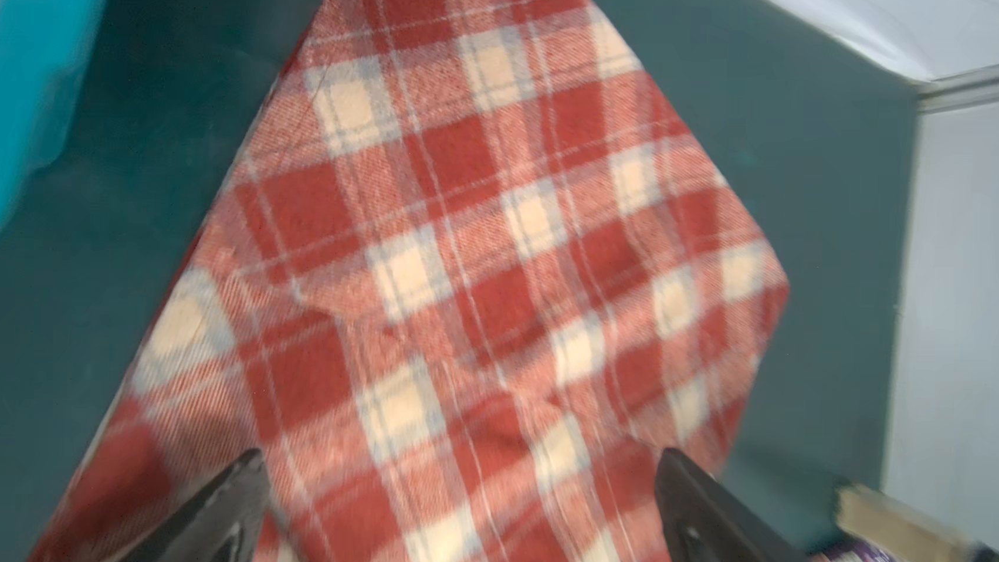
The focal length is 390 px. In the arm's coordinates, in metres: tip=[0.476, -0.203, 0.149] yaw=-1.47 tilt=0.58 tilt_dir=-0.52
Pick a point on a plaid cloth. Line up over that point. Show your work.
Plaid cloth: pixel (475, 304)
Where the gripper would land: (373, 352)
Offset right in the picture: about 0.061 m
Offset up in the picture: about 0.022 m
Picture right, in the arm's axes = (cos(yaw), sin(yaw)) = (cos(-1.47), sin(-1.47)) = (0.101, -0.995)
Picture up, in the arm's axes = (-sin(yaw), cos(yaw)) = (0.995, 0.101)
Move = offset right * picture right + offset up * picture up = 0.061 * (0.101, -0.995) + 0.022 * (0.995, 0.101) = (0.028, -0.058) m
Goal = tip + move = (0.476, -0.203) + (0.028, -0.058) = (0.504, -0.261) m
Length of the move = sqrt(0.028^2 + (-0.058)^2) = 0.064 m
Already lined up (within 0.02 m)? 0.064 >= 0.02, so no
